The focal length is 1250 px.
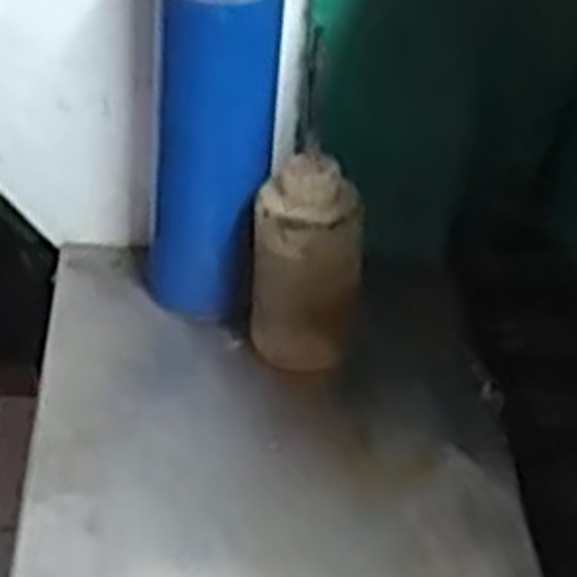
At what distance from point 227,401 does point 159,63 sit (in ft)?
0.583

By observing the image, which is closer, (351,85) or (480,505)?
(480,505)

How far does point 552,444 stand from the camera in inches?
26.42

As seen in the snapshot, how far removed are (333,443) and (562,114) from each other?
0.711 feet

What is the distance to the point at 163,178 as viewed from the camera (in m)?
0.682

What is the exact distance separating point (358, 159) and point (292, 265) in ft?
0.259

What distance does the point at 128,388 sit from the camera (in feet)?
2.127

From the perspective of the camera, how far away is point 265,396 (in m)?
0.649

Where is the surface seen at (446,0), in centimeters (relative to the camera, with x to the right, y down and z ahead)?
(8.1, -14.7, 64.1)

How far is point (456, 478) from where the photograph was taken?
587 mm

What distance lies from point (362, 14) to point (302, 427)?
21.4cm

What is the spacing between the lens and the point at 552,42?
2.133 feet

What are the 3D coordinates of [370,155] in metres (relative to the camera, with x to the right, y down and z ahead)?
(0.043, -0.070, 0.662)

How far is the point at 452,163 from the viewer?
67.2 cm

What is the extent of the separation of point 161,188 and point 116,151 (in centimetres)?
3.9

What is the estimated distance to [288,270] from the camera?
622mm

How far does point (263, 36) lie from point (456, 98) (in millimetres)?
110

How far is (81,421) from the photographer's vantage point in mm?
626

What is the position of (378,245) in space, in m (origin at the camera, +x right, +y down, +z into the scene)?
(0.048, -0.023, 0.675)

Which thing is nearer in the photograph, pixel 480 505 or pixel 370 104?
pixel 480 505
